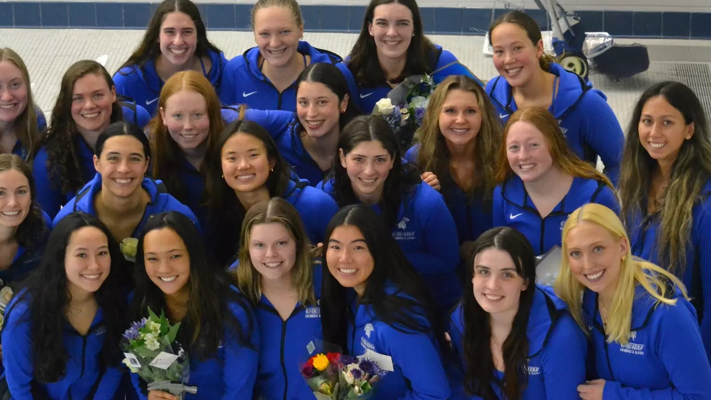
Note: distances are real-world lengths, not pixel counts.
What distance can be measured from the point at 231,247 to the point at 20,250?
95 centimetres

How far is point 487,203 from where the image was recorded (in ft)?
27.8

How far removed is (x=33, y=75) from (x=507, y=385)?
32.3 ft

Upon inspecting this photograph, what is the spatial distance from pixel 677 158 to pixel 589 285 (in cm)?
98

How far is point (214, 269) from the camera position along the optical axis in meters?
7.75

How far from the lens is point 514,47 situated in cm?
893

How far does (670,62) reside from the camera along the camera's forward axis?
16351 millimetres

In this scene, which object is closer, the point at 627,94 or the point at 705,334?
the point at 705,334

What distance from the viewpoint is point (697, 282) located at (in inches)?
298

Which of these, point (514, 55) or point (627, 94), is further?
point (627, 94)

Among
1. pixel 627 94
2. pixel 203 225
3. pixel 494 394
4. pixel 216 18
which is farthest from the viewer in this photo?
pixel 216 18

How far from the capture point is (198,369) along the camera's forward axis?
25.8 feet

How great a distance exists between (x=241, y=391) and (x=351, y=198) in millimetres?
1089

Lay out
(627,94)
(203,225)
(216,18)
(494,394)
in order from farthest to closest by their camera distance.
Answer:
1. (216,18)
2. (627,94)
3. (203,225)
4. (494,394)

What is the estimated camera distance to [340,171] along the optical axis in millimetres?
8430

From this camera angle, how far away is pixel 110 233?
7770mm

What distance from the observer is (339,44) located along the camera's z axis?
17178 mm

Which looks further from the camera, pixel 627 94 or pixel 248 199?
pixel 627 94

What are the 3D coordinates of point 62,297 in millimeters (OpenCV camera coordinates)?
(-1109, 368, 7680)

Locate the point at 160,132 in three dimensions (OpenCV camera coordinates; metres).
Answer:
(-0.87, -0.30, 9.08)

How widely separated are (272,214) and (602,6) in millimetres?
10026

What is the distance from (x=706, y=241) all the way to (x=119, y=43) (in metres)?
10.6

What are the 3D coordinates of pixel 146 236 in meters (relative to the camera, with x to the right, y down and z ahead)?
(-0.78, 0.14, 7.58)
